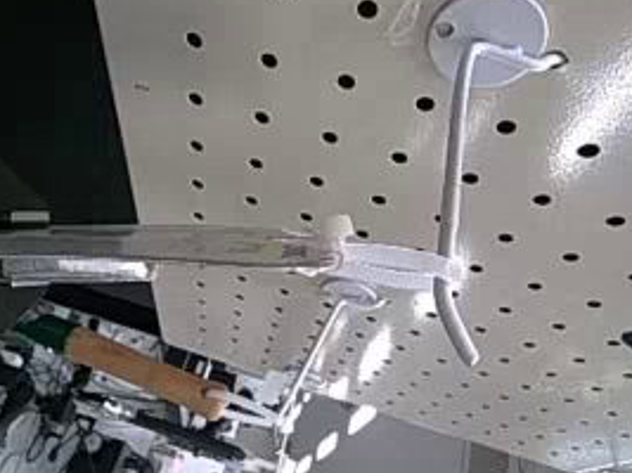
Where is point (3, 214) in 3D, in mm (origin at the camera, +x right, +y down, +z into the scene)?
(-80, -6, 122)

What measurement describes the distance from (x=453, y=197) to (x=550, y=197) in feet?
0.322

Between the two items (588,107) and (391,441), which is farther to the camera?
(391,441)

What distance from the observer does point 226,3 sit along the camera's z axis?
17.2 centimetres

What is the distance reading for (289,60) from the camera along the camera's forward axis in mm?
185

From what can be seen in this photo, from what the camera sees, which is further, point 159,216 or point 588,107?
point 159,216

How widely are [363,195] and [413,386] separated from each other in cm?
22.9

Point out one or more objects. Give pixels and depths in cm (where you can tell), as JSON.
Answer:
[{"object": "hook", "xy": [453, 190], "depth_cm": 13.3}, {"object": "card", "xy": [226, 247]}]

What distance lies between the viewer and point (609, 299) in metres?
0.257

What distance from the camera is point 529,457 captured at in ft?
1.586

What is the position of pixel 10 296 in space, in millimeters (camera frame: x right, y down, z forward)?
(-79, 16, 123)

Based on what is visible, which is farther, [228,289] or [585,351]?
[228,289]

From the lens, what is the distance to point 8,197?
0.123 m

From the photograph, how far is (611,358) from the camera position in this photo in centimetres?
30.1

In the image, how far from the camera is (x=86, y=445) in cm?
326.5

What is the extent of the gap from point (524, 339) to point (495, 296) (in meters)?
0.048

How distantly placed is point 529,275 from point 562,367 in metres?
0.102

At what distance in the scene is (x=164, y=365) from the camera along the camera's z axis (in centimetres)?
26.1
